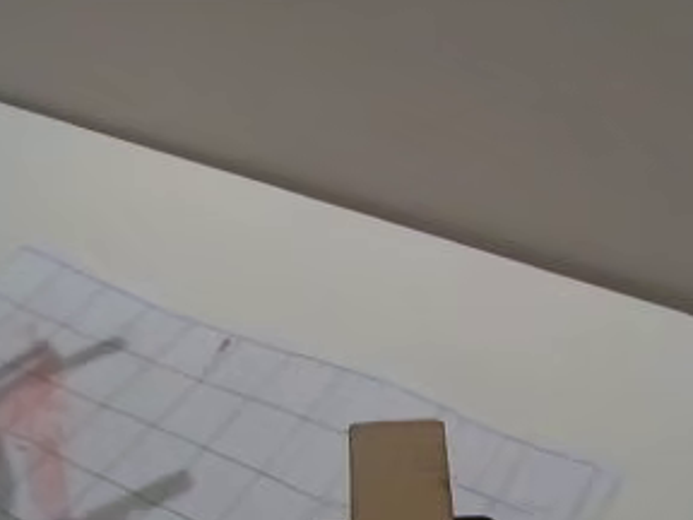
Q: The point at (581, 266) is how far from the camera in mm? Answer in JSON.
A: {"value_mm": 400}
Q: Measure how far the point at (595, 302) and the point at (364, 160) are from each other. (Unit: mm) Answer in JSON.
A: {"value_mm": 122}
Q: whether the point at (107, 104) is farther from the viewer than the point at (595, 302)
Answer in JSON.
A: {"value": true}
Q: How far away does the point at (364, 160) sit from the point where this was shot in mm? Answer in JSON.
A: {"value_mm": 432}
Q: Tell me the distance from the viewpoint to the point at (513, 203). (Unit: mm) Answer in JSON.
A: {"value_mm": 403}
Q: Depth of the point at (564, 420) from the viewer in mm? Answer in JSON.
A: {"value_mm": 340}
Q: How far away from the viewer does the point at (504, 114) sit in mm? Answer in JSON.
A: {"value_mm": 384}
